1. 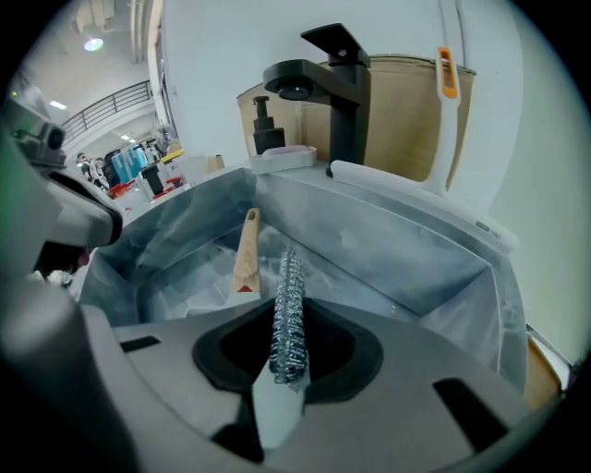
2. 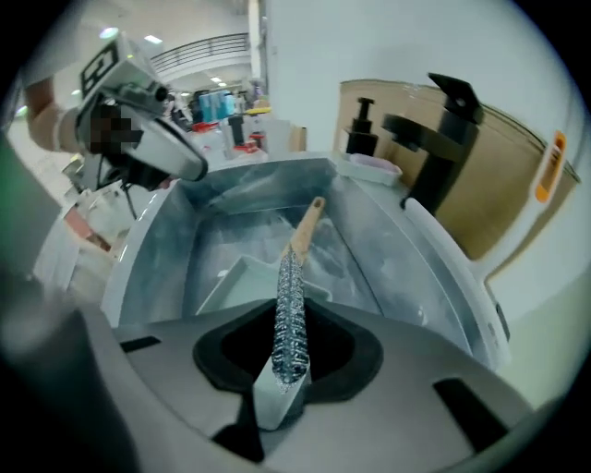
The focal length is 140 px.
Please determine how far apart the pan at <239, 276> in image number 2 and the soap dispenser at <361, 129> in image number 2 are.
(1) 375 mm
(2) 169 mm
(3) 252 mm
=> (1)
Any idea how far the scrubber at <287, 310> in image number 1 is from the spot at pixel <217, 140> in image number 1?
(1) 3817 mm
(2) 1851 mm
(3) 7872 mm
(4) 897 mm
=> (4)
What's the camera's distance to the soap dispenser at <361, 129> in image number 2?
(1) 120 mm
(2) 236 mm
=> (2)
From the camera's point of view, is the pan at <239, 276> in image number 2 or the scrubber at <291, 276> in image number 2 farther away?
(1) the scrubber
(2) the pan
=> (2)
